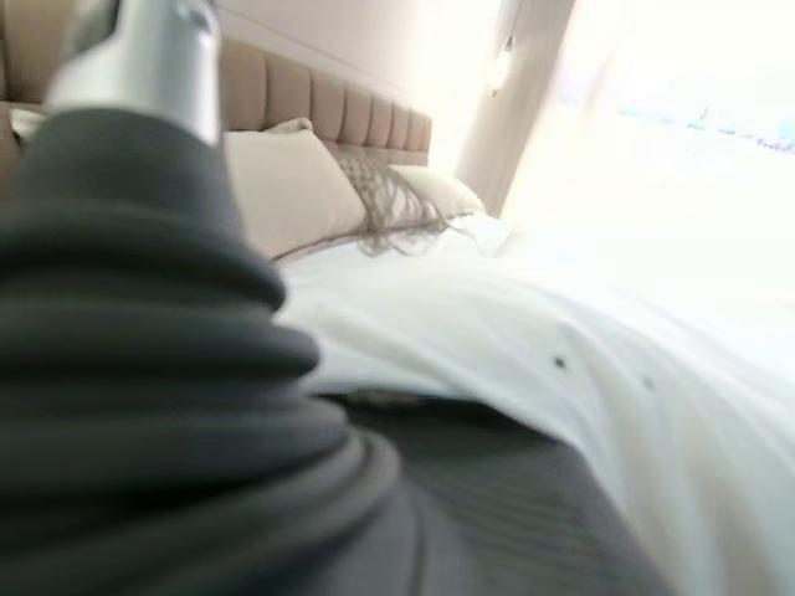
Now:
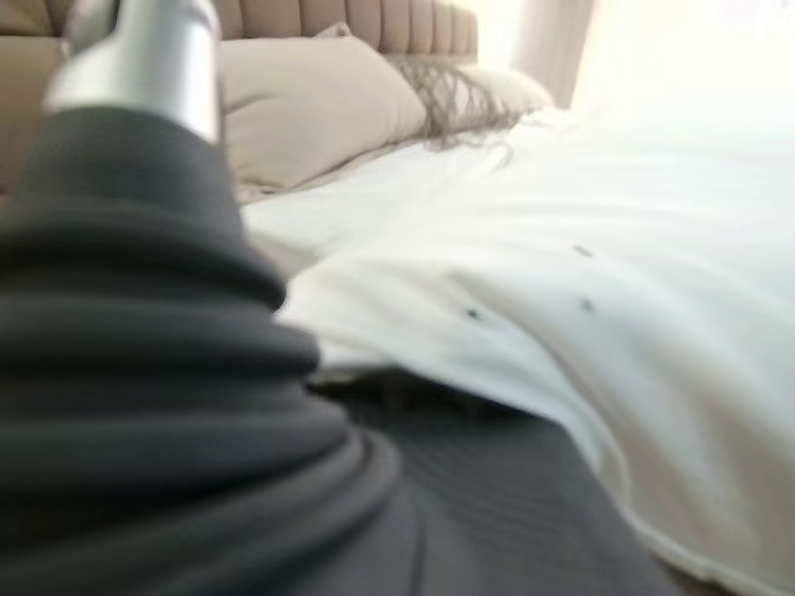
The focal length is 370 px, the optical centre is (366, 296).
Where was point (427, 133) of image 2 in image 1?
[363, 231]
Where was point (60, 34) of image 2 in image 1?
[15, 97]
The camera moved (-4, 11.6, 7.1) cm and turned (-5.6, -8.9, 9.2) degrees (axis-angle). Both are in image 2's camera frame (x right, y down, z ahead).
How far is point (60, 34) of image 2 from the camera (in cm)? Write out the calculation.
Same point in image 1: (15, 97)
Lens distortion: small
Without the rotation = (15, 97) rotated by (5.6, 8.9, -9.2) degrees = (71, 129)
Disparity in y = 129 - 34 = 95 px
Pixels from centre = 129 - 296 = -167 px
Depth = (focal length * move down - pixels from centre * move ahead) / disparity = (370 * 11.6 - (-167) * 7.1) / 95 = (4292 - (-1185.7)) / 95 = 5477.7 / 95 = 57.7 cm
